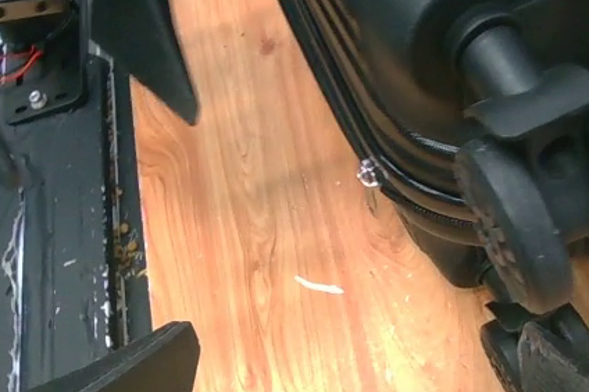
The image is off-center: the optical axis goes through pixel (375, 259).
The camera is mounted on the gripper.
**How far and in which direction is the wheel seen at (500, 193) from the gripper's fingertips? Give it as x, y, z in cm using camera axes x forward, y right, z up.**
(-0.5, 3.6, 3.5)

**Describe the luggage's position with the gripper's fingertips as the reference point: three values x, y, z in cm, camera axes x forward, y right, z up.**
(-0.4, 5.7, 6.4)

